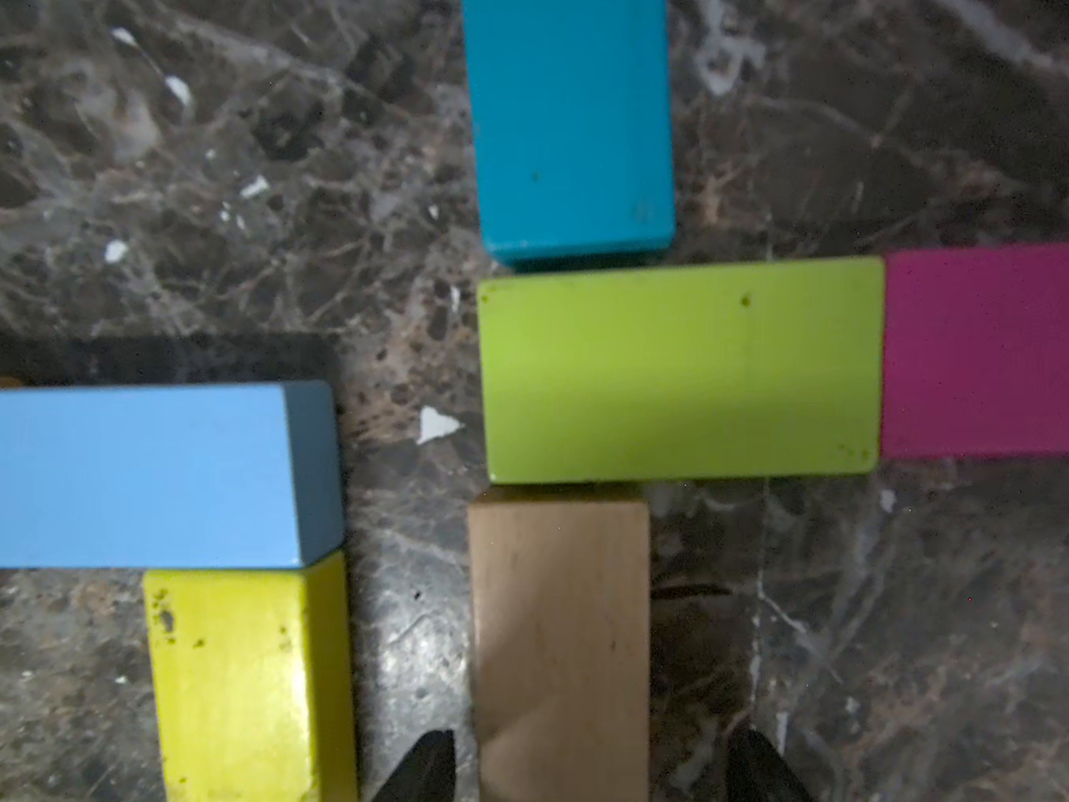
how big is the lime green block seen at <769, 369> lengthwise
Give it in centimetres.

approximately 6.0 centimetres

